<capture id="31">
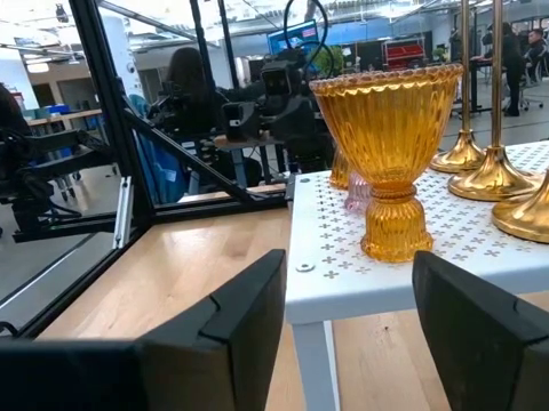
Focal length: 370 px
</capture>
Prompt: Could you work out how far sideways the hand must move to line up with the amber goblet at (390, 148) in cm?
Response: right: 2.2 centimetres

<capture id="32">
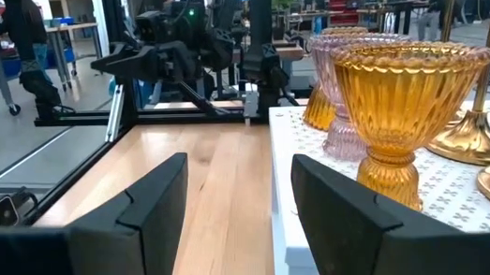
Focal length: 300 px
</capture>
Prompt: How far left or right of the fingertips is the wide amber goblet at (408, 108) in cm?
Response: right: 7.9 centimetres

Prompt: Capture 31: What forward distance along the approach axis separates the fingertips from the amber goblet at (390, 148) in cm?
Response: 7.0 centimetres

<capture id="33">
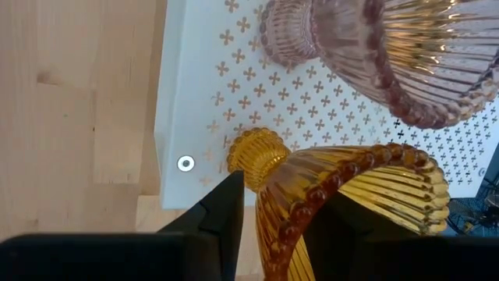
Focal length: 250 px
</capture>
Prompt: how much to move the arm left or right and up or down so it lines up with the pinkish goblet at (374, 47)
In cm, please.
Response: right: 1.9 centimetres, then up: 5.5 centimetres

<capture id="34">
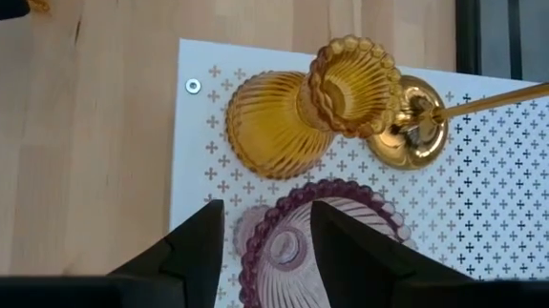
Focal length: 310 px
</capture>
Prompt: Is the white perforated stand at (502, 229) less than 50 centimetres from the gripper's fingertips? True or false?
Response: true

